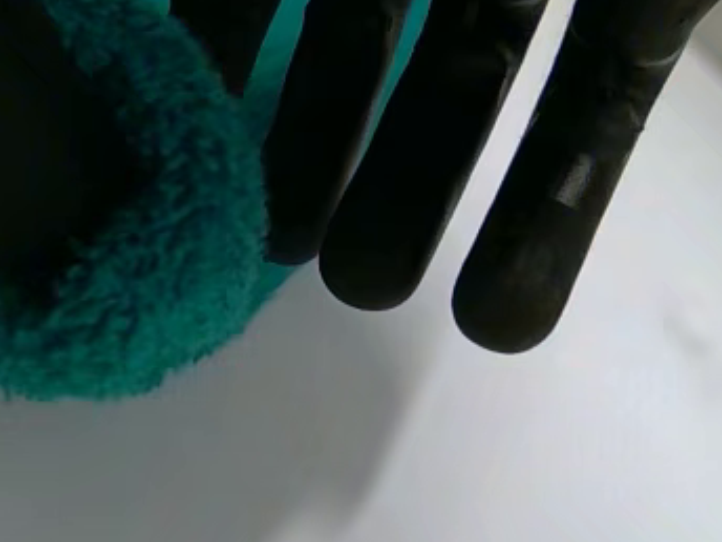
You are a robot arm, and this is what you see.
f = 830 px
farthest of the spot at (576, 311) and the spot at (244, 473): spot at (576, 311)
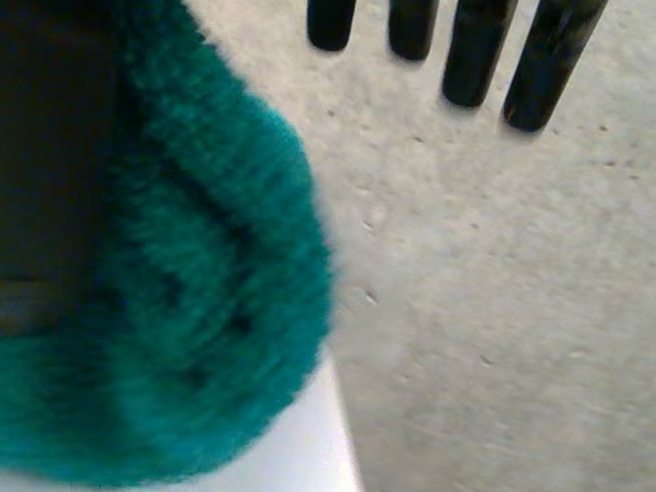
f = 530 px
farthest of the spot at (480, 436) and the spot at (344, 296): spot at (480, 436)
